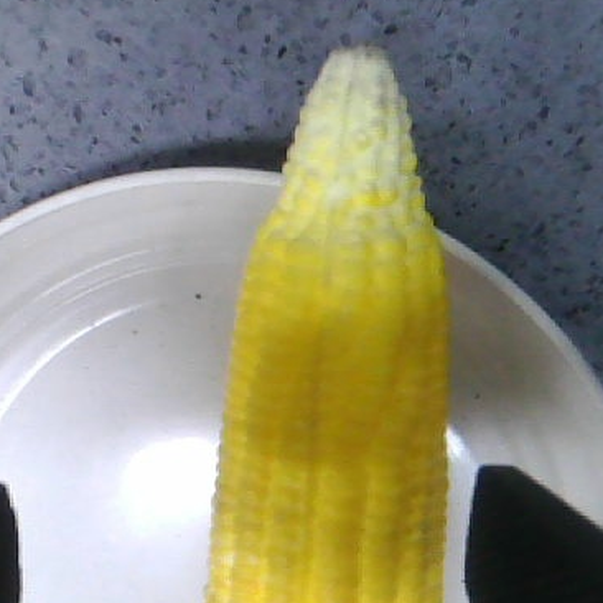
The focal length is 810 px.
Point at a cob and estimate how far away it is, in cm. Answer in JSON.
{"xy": [323, 595], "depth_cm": 14.7}
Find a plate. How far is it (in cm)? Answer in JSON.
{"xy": [53, 364], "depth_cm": 20.1}
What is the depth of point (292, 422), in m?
0.146
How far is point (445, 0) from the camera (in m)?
0.190
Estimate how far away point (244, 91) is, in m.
0.197
